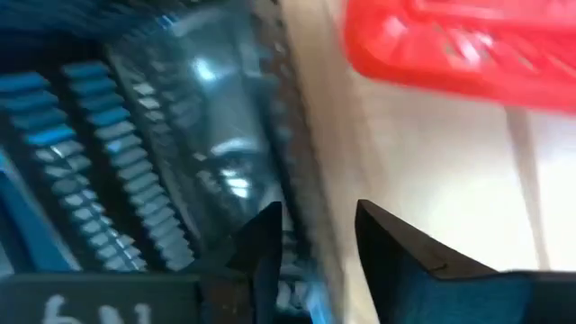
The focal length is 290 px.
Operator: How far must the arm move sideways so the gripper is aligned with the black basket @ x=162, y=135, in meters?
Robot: Left by 0.074 meters
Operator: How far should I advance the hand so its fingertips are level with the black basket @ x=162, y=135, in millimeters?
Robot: Around 43 millimeters
